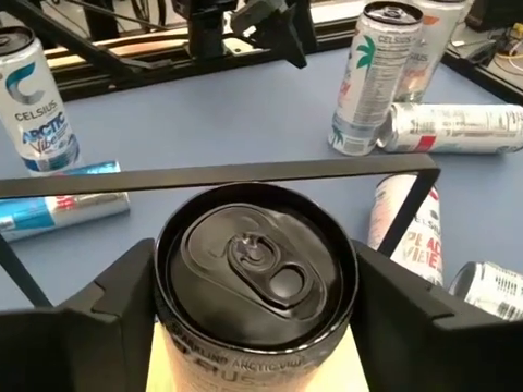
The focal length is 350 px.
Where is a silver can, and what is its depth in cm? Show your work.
Pixel: (426, 129)
Edges: (455, 153), (456, 105)
Span in pixels = √((456 - 455)² + (153 - 105)²) = 48 px
Physical span ≈ 5.4 cm
Depth = focal length · physical span / span in pixels = 350 · 5.4 / 48 = 39.4 cm
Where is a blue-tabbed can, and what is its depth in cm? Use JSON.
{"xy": [26, 217], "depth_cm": 31.2}
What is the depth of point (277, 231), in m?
0.103
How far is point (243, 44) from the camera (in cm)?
56.7
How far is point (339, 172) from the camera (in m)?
0.148
